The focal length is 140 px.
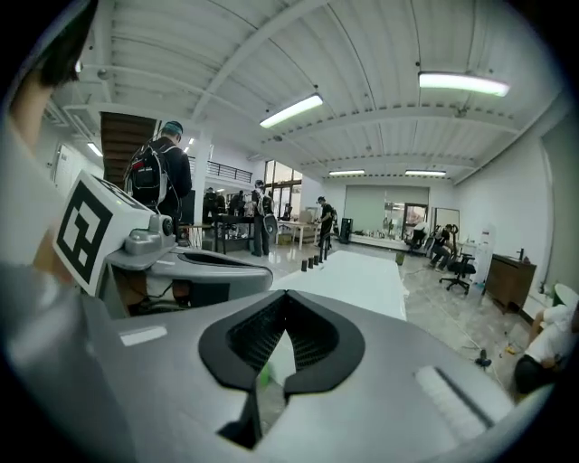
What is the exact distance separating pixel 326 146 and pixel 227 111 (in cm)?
251.2

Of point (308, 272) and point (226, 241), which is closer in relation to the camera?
point (308, 272)

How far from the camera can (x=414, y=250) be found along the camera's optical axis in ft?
12.974

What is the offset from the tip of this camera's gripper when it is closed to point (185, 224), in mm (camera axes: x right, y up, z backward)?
(-1446, 132, -1534)

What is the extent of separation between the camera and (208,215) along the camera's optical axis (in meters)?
3.584

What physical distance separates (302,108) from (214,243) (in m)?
3.109

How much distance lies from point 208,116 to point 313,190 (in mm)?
4121

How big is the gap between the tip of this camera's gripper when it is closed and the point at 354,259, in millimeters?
1546

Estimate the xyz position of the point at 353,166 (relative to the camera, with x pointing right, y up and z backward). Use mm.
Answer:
(2038, 2011, -3848)

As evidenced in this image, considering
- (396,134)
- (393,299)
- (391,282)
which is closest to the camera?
(393,299)

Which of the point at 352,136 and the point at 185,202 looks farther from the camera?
the point at 352,136

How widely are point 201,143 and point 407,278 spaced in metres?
4.891

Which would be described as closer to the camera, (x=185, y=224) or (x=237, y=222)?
(x=185, y=224)

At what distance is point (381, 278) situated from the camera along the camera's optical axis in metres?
0.921

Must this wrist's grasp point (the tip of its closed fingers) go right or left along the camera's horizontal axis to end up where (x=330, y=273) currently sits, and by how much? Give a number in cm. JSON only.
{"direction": "right", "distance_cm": 33.4}

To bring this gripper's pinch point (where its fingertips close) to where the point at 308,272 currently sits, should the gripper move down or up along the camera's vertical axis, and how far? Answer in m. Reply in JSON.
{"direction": "down", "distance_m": 0.270}

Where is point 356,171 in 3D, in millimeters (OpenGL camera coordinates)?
(2169, 1882, -3882)

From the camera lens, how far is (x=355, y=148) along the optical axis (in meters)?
3.100

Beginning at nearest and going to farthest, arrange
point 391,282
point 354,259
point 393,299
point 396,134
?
point 393,299
point 391,282
point 354,259
point 396,134

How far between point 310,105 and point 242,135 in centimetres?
200.8

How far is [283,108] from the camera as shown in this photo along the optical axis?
5.366ft

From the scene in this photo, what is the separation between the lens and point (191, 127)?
6.499 ft

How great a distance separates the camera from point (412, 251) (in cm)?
400.1

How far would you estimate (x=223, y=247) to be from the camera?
2.795 meters

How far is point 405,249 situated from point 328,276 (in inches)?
202.69

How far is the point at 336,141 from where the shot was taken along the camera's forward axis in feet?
9.608

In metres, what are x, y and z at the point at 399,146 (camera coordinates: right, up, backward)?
(2.664, 2.034, -2.430)
